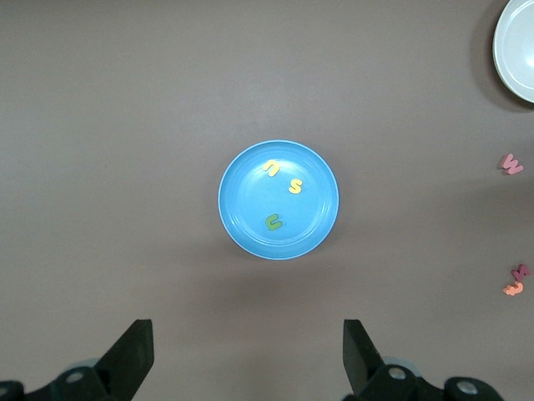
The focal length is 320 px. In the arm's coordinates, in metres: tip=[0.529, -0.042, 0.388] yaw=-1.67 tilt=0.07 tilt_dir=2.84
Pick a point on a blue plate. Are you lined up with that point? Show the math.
Blue plate: pixel (279, 194)
Spot straight below the gripper: (266, 206)
Gap right in the image ≈ 0.021 m
Gap up in the image ≈ 0.020 m
Image right, in the arm's axes = (cos(yaw), sin(yaw)) = (cos(-1.67), sin(-1.67)) = (-0.099, -0.995)
Image up, in the arm's axes = (-sin(yaw), cos(yaw)) = (0.995, -0.099)
Move = gap right × image right + gap up × image up = 0.021 × (-0.099, -0.995) + 0.020 × (0.995, -0.099) = (0.018, -0.023) m
Goal = tip + move = (0.529, -0.042) + (0.018, -0.023) = (0.547, -0.065) m
Distance to move = √(0.018² + (-0.023)²) = 0.029 m
Lined up (within 0.02 m)? 0.029 ≥ 0.02, so no
